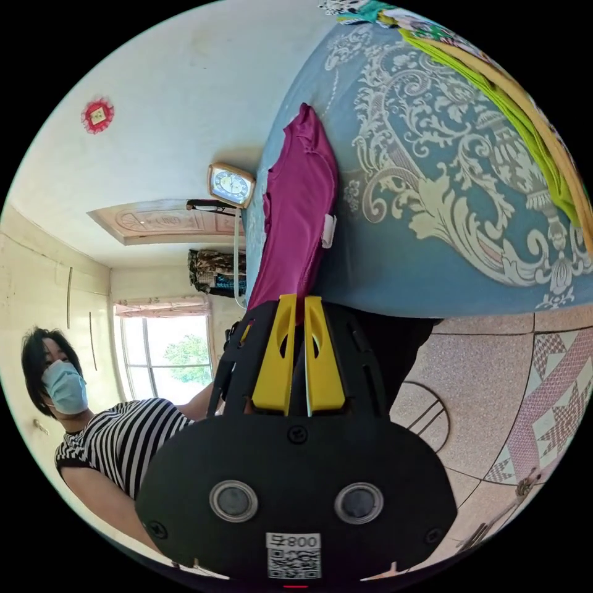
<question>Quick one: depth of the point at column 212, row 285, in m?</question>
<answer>2.87</answer>
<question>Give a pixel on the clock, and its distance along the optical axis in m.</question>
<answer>column 230, row 184, 1.16 m</answer>
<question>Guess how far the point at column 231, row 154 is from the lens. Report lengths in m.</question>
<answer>0.91</answer>
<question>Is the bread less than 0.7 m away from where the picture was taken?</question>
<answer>Not found.</answer>
